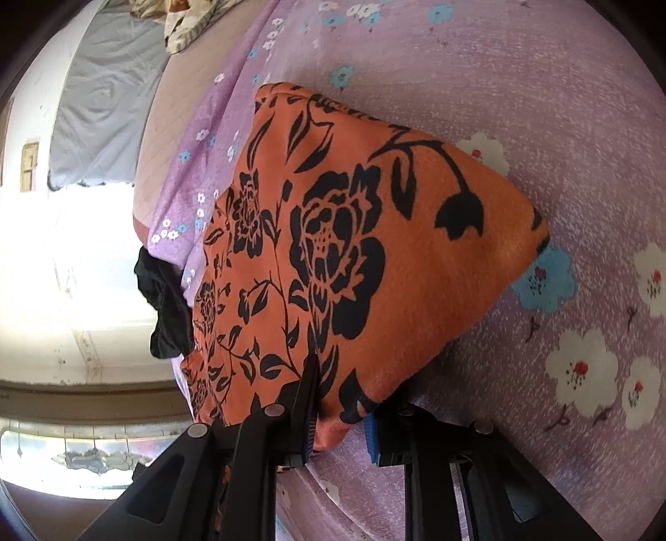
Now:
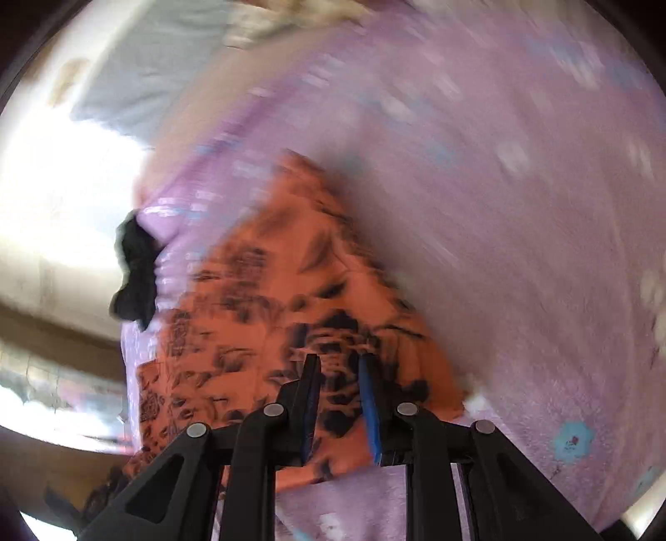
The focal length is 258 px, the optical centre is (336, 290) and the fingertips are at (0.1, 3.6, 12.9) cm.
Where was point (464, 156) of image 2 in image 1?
[462, 3]
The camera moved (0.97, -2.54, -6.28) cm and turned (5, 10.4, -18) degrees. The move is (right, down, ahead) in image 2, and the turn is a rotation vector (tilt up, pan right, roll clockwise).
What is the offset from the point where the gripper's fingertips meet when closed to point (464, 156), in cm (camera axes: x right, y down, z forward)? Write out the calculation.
Same point in image 1: (462, 3)
Lens distortion: too large to triangulate
Depth by eye ≈ 14.2 cm
Right of the camera ≈ 8.7 cm
Down from the camera ≈ -9.1 cm
From the fingertips = (right, down, depth) − fingertips = (8.7, -9.1, 14.2) − (0.1, 3.6, 12.9) = (8.6, -12.7, 1.3) cm
If I closed now, would that point be between the fingertips? no
